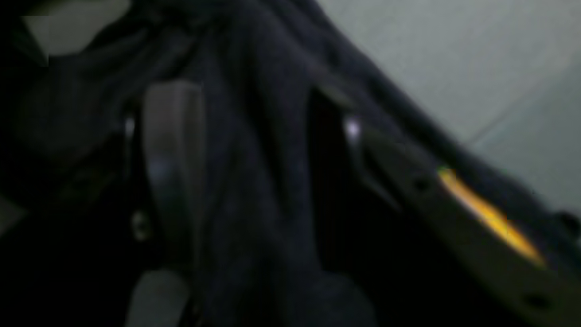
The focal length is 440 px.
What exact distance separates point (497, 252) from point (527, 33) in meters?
0.213

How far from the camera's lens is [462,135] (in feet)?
0.757

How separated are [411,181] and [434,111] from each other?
163 millimetres

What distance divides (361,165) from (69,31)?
0.802 ft

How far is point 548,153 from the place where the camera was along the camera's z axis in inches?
8.90

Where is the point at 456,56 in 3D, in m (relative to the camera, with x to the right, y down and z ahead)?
(0.088, -0.057, 0.239)

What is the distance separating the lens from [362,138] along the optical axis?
0.309 feet

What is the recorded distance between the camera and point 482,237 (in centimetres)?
6.9

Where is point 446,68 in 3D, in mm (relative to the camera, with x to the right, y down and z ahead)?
(82, -51, 238)

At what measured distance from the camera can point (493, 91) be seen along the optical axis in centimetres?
23.4

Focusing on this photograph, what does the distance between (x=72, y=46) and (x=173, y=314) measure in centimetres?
17.3

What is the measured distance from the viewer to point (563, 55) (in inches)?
9.26

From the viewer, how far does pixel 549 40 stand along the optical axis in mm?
237

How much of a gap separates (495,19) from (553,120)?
61 millimetres

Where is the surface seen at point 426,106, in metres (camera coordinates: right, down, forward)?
(0.071, -0.030, 0.235)

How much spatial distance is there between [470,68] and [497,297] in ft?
0.666

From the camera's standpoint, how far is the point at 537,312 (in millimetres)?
56

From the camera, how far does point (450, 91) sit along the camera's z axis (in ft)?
0.773
